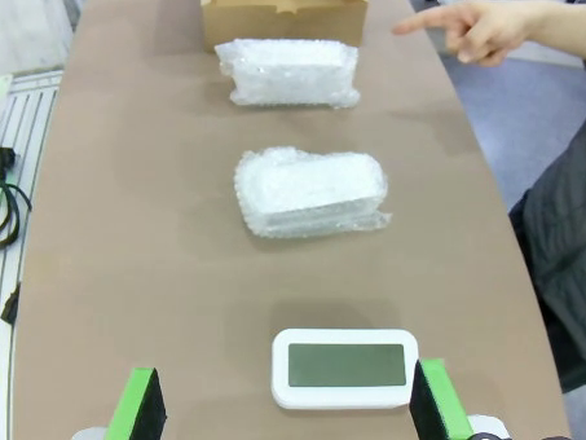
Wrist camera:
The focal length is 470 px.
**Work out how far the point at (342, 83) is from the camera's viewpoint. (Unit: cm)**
60 centimetres.

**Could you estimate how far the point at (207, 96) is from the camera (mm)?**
636 millimetres.

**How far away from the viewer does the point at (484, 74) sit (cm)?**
209 centimetres.

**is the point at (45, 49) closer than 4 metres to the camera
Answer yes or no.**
Yes.

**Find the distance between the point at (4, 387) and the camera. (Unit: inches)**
21 inches.

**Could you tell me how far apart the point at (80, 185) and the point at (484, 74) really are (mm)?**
2060 millimetres.

